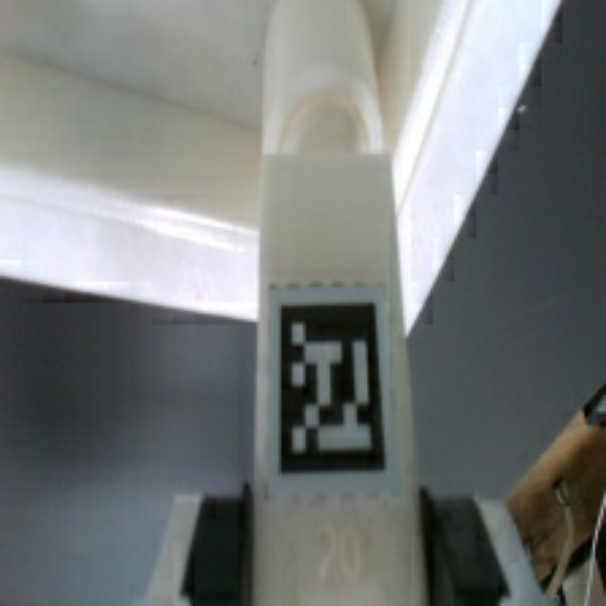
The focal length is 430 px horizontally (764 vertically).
greater camera distance (the panel seen at (109, 231), the point at (60, 380)) = the point at (60, 380)
the point at (461, 482) distance to camera = 11.5 in
the point at (104, 274)/the point at (569, 420) farther from lens = the point at (569, 420)
nearer of the point at (274, 52) and the point at (507, 277) = the point at (274, 52)
the point at (193, 155) camera range = 5.2 in
